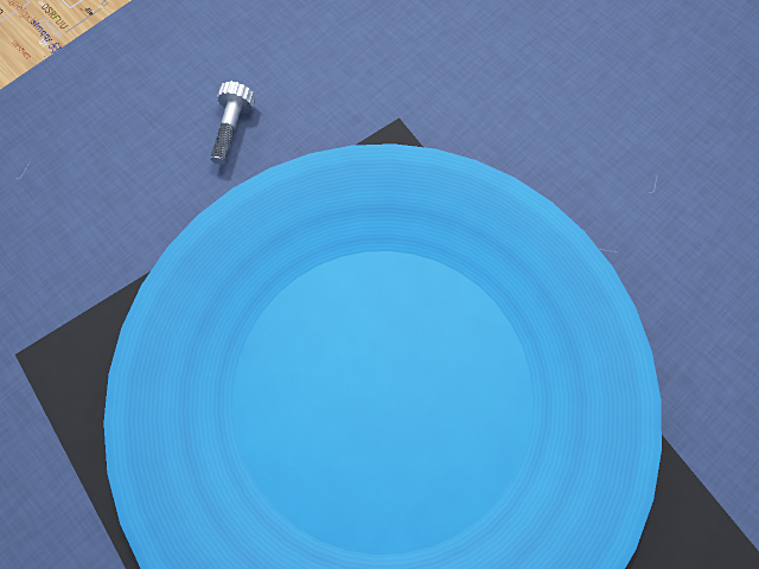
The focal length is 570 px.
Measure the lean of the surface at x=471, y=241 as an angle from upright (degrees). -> 72
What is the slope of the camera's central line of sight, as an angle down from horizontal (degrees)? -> 73
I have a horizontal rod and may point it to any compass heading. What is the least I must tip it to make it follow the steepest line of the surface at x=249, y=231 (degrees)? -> 19
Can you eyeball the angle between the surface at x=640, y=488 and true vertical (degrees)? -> 72
